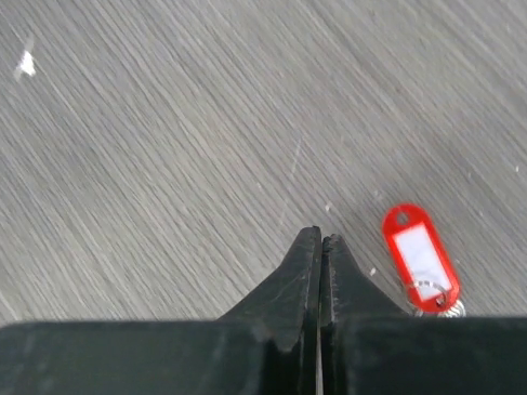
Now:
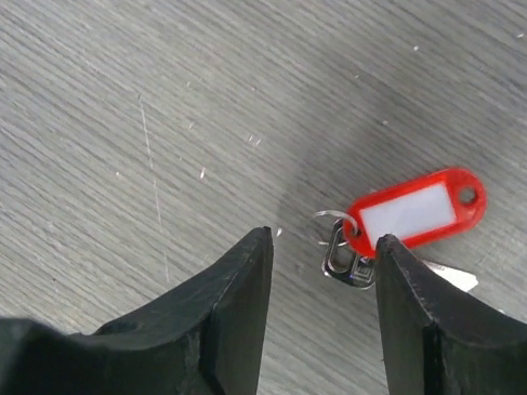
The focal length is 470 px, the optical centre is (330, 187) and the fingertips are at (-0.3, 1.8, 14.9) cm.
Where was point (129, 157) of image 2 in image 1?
[274, 176]
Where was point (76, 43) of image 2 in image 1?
[268, 84]
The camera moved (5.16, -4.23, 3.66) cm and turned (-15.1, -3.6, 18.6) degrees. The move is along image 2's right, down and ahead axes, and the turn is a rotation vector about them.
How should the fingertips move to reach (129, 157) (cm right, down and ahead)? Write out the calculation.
Match in image 1: (274, 176)
Lens distortion: small
With the camera's turn undone = (274, 176) rotated by (15.1, 3.6, -18.6) degrees = (281, 66)
Parallax in x = 281 - 129 = 152 px
Pixels from centre = 281 - 330 = -49 px
Depth = (focal length × move right - pixels from centre × move ahead) / parallax = (470 × 5.16 - (-49) × 3.66) / 152 = (2425.2 - (-179.34)) / 152 = 2604.54 / 152 = 17.1 cm
Right of the camera = (x - centre x) × depth / focal length = (129 - 330) × 17.1 / 470 = -7.3 cm
Down from the camera = (y - centre y) × depth / focal length = (157 - 187) × 17.1 / 470 = -1.1 cm
From the fingertips = (right, down, depth) - fingertips = (-7.3, -1.1, 17.1) - (-0.3, 1.8, 14.9) = (-7.0, -2.9, 2.2) cm
Between the fingers? no
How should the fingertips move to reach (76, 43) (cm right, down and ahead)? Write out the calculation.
Match in image 1: (268, 84)
Lens distortion: small
With the camera's turn undone = (268, 84) rotated by (15.1, 3.6, -18.6) degrees = (240, -30)
Parallax in x = 240 - 76 = 164 px
Pixels from centre = 240 - 330 = -90 px
Depth = (focal length × move right - pixels from centre × move ahead) / parallax = (470 × 5.16 - (-90) × 3.66) / 164 = (2425.2 - (-329.4)) / 164 = 2754.6 / 164 = 16.8 cm
Right of the camera = (x - centre x) × depth / focal length = (76 - 330) × 16.8 / 470 = -9.1 cm
Down from the camera = (y - centre y) × depth / focal length = (43 - 187) × 16.8 / 470 = -5.1 cm
From the fingertips = (right, down, depth) - fingertips = (-9.1, -5.1, 16.8) - (-0.3, 1.8, 14.9) = (-8.8, -6.9, 1.9) cm
Between the fingers? no
